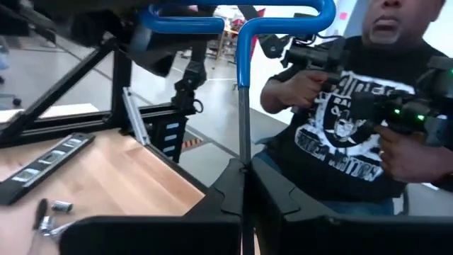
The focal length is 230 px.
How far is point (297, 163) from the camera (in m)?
0.71
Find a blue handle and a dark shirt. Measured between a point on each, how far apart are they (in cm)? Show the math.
Blue handle: pixel (168, 25), depth: about 11.3 cm
Dark shirt: pixel (323, 151), depth: about 64.3 cm
Offset across the image: about 31.8 cm
Depth offset = 64.3 - 11.3 = 53.0 cm
Distance = sqrt(offset across the image^2 + depth offset^2) = sqrt(31.8^2 + 53.0^2) = 61.8 cm
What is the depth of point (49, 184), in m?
0.38
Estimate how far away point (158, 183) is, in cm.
44.8
